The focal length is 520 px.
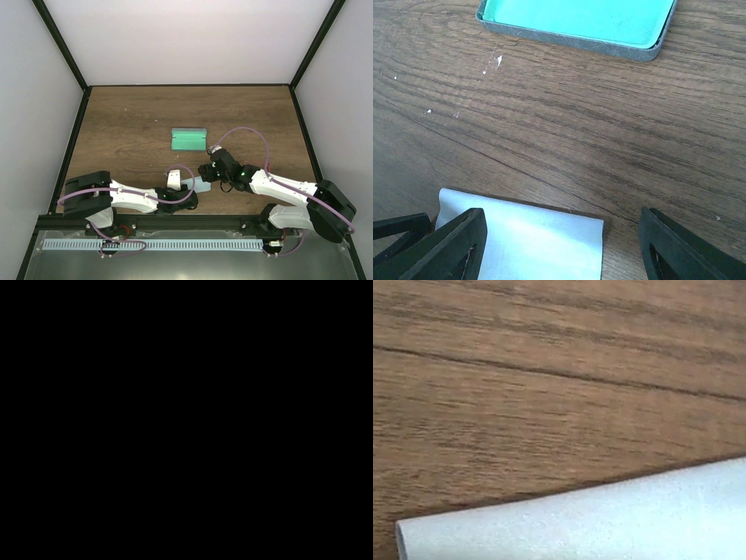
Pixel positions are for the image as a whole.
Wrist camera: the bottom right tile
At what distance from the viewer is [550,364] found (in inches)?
5.06

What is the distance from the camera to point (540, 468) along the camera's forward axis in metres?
0.118

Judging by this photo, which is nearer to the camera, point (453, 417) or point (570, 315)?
point (453, 417)

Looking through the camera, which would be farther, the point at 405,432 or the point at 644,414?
the point at 644,414

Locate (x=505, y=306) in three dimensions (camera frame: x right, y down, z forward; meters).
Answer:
(-0.013, -0.027, 0.130)

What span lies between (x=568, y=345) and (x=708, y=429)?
4.2 centimetres

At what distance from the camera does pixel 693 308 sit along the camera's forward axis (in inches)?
5.98

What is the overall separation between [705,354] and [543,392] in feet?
0.162

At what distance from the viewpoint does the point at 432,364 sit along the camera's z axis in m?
0.117

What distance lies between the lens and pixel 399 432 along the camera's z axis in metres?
0.109

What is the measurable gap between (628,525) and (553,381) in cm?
3.8

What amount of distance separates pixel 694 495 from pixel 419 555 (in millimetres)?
68

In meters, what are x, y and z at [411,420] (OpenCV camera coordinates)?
(-0.032, 0.000, 0.111)

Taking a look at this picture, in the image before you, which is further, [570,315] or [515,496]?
[570,315]

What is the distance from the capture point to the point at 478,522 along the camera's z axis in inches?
4.14

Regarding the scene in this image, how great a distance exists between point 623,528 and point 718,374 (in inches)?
2.12

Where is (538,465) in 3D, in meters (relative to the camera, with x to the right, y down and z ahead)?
(-0.005, 0.010, 0.118)

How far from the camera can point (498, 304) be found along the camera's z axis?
129 mm

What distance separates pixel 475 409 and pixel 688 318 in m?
0.067

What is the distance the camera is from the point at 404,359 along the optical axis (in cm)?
11.5

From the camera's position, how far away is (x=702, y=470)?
0.435 feet
